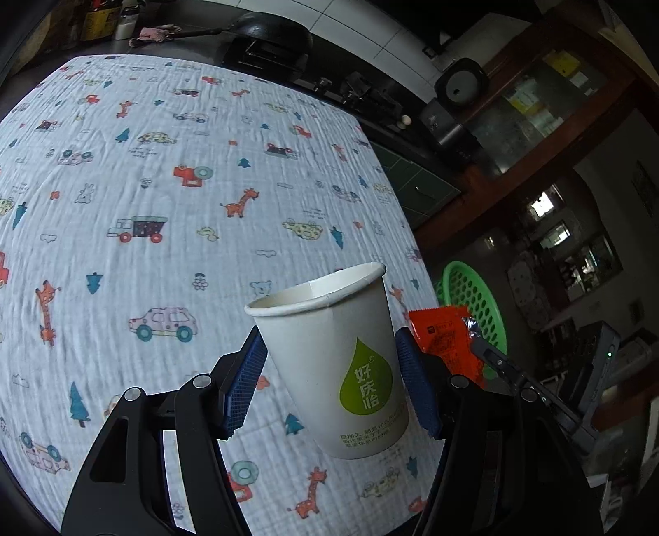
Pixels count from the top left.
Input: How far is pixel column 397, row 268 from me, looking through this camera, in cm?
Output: I'd estimate 35 centimeters.
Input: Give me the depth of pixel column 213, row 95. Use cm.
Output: I'd estimate 32 centimeters.
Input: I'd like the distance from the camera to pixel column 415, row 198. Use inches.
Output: Pixel column 415, row 198 sits about 41 inches away.
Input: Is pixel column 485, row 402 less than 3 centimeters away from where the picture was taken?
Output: no
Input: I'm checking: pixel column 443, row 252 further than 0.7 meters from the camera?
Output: yes
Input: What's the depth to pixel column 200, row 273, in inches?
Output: 8 inches, roughly.
